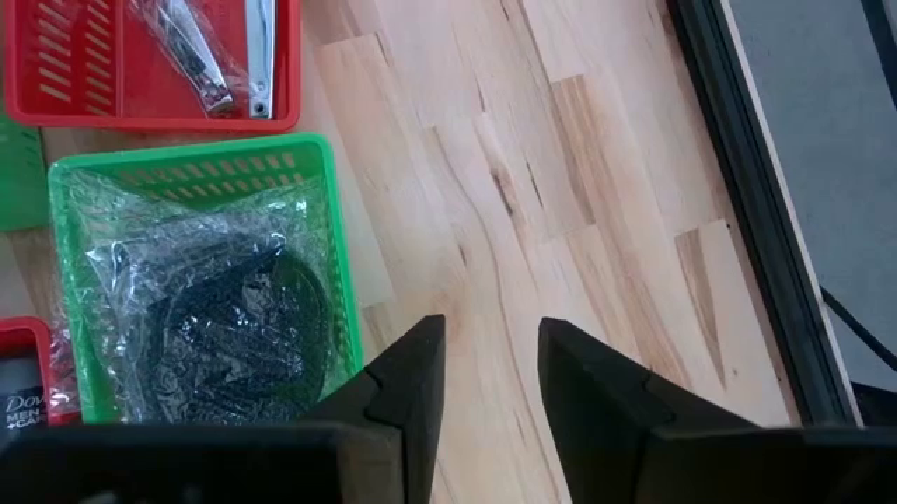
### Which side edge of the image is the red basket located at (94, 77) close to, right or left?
left

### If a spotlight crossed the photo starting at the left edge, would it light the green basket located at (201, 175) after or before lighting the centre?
before

